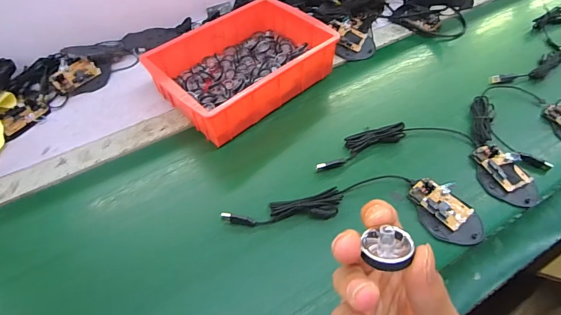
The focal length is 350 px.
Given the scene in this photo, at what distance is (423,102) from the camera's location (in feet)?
2.063

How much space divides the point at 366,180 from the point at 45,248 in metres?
0.455

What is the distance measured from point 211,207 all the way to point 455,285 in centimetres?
33.6

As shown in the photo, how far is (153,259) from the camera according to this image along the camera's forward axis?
459 millimetres

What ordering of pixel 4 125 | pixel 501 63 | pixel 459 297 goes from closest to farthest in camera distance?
pixel 459 297
pixel 4 125
pixel 501 63

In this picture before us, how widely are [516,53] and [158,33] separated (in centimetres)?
74.0

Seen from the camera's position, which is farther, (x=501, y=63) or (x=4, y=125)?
(x=501, y=63)

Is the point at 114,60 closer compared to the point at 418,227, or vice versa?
the point at 418,227

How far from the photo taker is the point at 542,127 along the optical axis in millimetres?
583

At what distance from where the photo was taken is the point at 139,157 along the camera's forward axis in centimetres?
56.3

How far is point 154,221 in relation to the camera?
1.589ft

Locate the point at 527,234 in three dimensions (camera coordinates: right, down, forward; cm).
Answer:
(32.8, 10.2, 46.3)

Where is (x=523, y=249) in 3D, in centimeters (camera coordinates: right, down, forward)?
(31.3, 11.9, 44.9)

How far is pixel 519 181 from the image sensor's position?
0.505 metres

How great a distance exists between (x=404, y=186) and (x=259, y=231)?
225 mm

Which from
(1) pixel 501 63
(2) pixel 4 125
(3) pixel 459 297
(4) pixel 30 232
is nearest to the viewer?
(3) pixel 459 297

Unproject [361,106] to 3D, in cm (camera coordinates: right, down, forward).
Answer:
(14.2, -8.9, 61.1)

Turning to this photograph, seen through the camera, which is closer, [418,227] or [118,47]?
[418,227]

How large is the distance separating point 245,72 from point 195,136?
0.514 feet

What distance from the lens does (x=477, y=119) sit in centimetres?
57.9

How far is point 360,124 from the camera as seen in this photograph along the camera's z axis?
1.932ft

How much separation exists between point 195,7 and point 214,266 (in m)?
0.563

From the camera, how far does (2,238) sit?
0.484m
